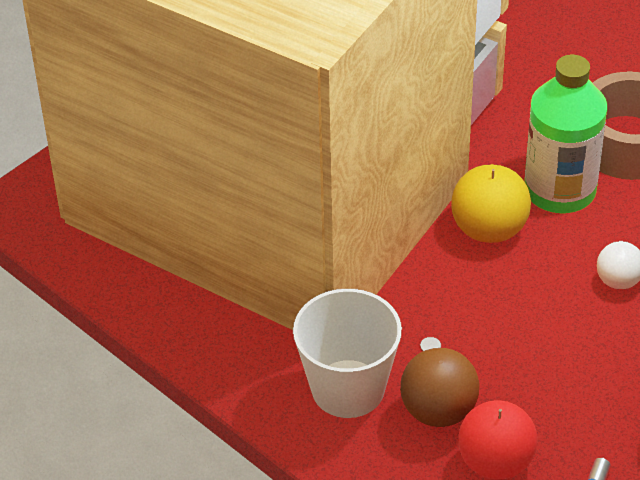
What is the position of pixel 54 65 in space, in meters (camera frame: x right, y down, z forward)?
(-0.227, -0.149, 1.601)

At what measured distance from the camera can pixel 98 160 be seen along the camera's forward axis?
1.660 m

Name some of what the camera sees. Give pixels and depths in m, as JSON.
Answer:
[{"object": "ball", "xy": [439, 387], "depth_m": 1.543}]

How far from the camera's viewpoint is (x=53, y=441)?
8.906 ft

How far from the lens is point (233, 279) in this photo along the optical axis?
166.5 cm

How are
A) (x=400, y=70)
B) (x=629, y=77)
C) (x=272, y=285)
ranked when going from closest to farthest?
(x=400, y=70) → (x=272, y=285) → (x=629, y=77)

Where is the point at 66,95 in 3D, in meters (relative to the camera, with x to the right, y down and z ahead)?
(-0.219, -0.125, 1.621)

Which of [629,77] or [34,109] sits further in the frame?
[34,109]

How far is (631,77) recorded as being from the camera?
1.811 meters

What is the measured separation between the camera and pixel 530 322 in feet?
5.467

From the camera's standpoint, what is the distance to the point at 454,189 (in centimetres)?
171.9

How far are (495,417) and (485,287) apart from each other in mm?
202

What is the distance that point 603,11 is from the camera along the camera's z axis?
76.82 inches

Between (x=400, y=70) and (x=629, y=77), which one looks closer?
(x=400, y=70)

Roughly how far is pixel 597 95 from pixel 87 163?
0.462m

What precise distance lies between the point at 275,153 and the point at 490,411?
27.3 cm

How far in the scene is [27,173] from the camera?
5.926 feet

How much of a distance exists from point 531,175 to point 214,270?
313mm
